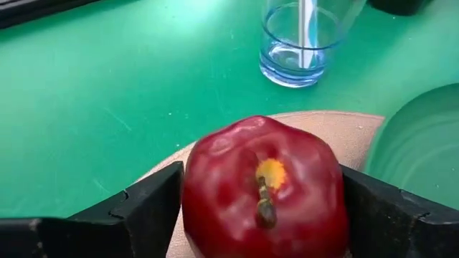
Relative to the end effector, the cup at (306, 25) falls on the right.
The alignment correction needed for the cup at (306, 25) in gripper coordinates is 4.3 centimeters to the right and 7.0 centimeters up.
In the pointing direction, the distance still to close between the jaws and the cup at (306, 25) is 8.6 centimeters.
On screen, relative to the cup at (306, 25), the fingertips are lower.
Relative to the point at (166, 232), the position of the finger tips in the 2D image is higher.
